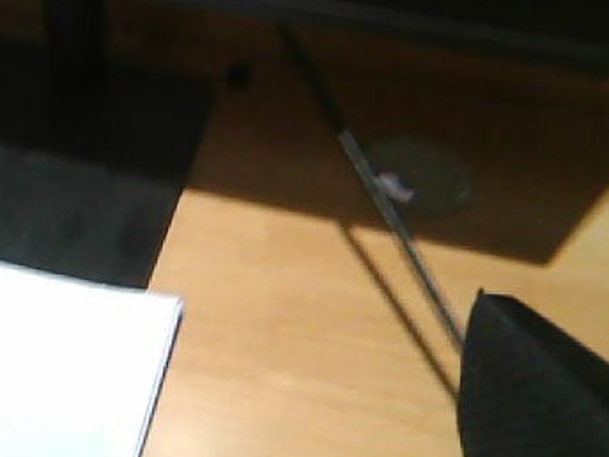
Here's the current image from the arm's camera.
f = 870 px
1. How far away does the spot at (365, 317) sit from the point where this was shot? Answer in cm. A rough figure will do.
47
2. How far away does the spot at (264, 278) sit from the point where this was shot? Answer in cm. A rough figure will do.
48
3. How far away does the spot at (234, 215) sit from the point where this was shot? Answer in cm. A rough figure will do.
51
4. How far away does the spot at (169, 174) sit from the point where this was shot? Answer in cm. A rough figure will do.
51
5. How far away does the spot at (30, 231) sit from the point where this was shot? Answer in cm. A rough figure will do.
47
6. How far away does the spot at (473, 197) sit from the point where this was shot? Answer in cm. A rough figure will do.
55
